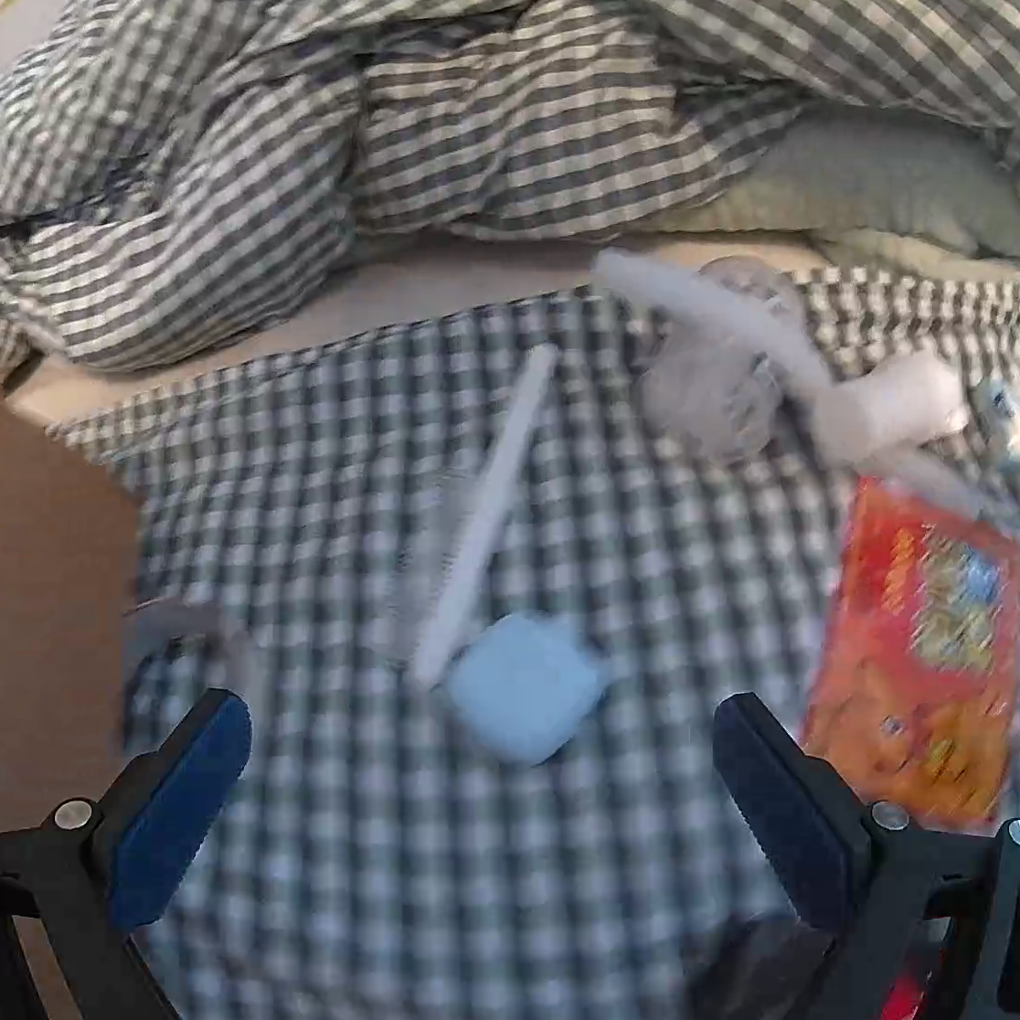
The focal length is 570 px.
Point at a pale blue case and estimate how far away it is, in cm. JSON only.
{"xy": [526, 698], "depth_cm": 18.4}
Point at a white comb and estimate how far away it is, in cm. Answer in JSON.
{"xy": [492, 495], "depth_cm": 24.1}
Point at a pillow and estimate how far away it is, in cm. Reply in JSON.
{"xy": [866, 185], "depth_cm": 23.1}
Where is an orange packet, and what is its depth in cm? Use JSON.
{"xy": [917, 642], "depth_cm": 17.2}
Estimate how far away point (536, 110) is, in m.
0.238
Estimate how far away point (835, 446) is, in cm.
19.2
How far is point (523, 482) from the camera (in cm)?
24.4
